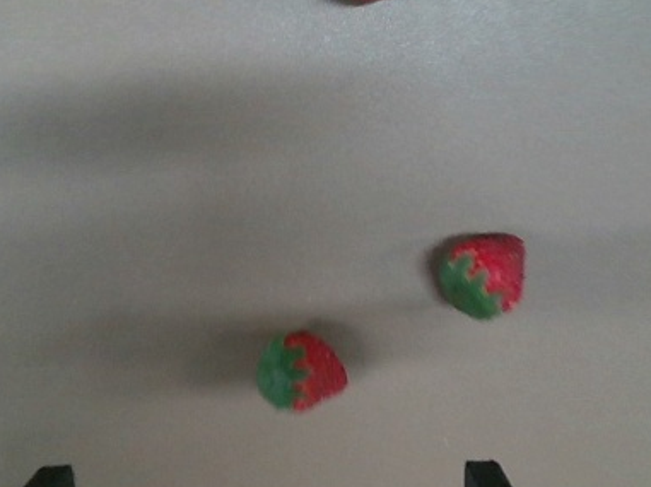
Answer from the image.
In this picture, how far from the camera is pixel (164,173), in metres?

approximately 0.255 meters

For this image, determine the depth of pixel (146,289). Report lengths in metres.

approximately 0.268 meters

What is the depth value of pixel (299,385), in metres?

approximately 0.254 meters

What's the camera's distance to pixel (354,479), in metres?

approximately 0.295 meters

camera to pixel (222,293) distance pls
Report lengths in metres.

approximately 0.270 meters

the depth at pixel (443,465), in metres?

approximately 0.295 meters

